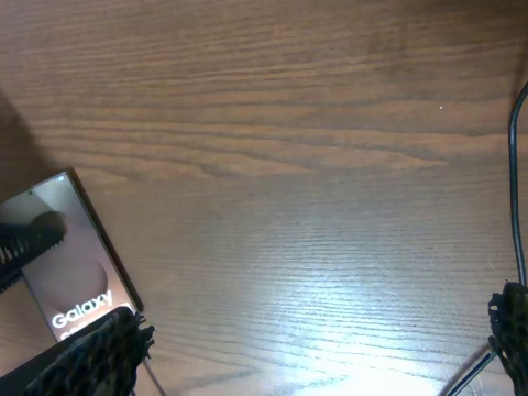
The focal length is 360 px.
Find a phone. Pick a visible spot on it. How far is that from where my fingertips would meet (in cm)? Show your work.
Where the fingertips would meet: pixel (303, 327), depth ≈ 9.5 cm
Phone: pixel (77, 278), depth ≈ 35.6 cm
Ahead = object depth - fingertip depth = 35.6 - 9.5 = 26.1 cm
Right of the fingertips ≈ -22.8 cm
Down from the fingertips ≈ 4.8 cm
Distance = sqrt(ahead^2 + right^2 + down^2) = sqrt(26.1^2 + (-22.8)^2 + 4.8^2) = 35.0 cm
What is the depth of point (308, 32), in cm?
28.9
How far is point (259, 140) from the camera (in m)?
0.308
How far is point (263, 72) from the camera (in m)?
0.302
